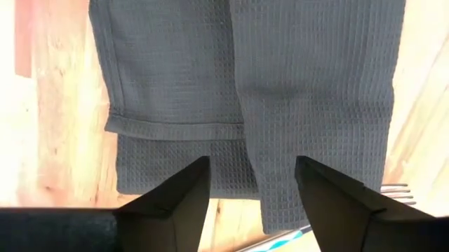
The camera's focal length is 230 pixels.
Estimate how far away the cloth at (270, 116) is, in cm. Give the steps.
Real size ≈ 21.9 cm
Endpoints: (109, 116), (390, 116)
Size in pixels = 390 - 109 = 281 px
Depth = focal length × real size / size in pixels = 230 × 21.9 / 281 = 17.9 cm
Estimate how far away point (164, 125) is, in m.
0.194
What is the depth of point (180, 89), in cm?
18.8
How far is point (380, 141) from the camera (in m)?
0.165
